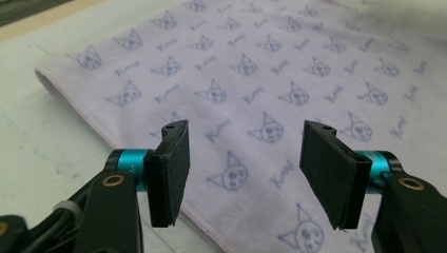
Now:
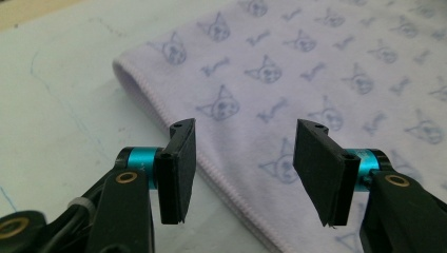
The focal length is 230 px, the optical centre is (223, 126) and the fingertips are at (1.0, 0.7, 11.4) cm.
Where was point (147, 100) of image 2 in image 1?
[63, 96]
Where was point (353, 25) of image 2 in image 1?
[246, 27]
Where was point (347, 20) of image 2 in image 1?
[242, 24]
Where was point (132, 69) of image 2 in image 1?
[48, 73]
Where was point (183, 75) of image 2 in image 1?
[97, 76]
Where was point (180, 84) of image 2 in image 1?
[93, 83]
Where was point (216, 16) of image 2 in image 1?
[131, 32]
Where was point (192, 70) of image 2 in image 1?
[106, 72]
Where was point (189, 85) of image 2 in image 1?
[101, 83]
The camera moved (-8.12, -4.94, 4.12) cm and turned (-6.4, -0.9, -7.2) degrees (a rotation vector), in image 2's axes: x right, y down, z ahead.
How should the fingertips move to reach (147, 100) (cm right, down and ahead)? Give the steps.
In image 1: (63, 96)
Lens distortion: small
Corrected for the turn = (63, 96) rotated by (6.4, 0.9, 7.2) degrees = (71, 50)
Parallax in x = 71 - 147 = -76 px
Pixels from centre = 71 - 223 = -152 px
Depth = (focal length · move right - pixels from centre · move ahead) / parallax = (230 · (-8.12) - (-152) · 4.12) / (-76) = (-1867.6 - (-626.24)) / (-76) = -1241.36 / (-76) = 16.3 cm
Right of the camera = (x - centre x) · depth / focal length = (147 - 223) · 16.3 / 230 = -5.4 cm
Down from the camera = (y - centre y) · depth / focal length = (100 - 126) · 16.3 / 230 = -1.8 cm
From the fingertips = (right, down, depth) - fingertips = (-5.4, -1.8, 16.3) - (1.0, 0.7, 11.4) = (-6.4, -2.5, 4.9) cm
Is that point where the fingertips would close? no
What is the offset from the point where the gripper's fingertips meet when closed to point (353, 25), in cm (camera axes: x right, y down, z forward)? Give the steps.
In image 1: (246, 27)
Lens distortion: small
Corrected for the turn = (246, 27) rotated by (6.4, 0.9, 7.2) degrees = (266, -1)
Parallax in x = 266 - 353 = -87 px
Pixels from centre = 266 - 223 = 43 px
Depth = (focal length · move right - pixels from centre · move ahead) / parallax = (230 · (-8.12) - 43 · 4.12) / (-87) = (-1867.6 - 177.16) / (-87) = -2044.76 / (-87) = 23.5 cm
Right of the camera ≈ 13.4 cm
Down from the camera ≈ -10.5 cm
From the fingertips = (right, down, depth) - fingertips = (13.4, -10.5, 23.5) - (1.0, 0.7, 11.4) = (12.4, -11.2, 12.1) cm
Is that point where the fingertips would close? no
